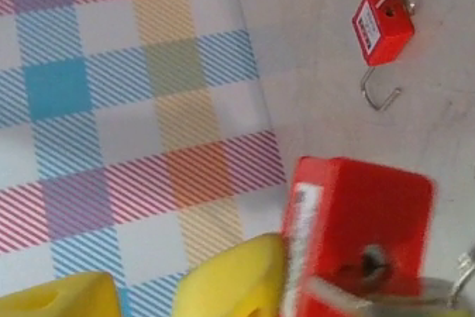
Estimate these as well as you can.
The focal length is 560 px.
### Would pulling the red padlock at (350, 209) to the left bring it closer to the centre of the photo?
yes

### Which way should the red padlock slide to get closer to the centre of the photo, left or right?
left

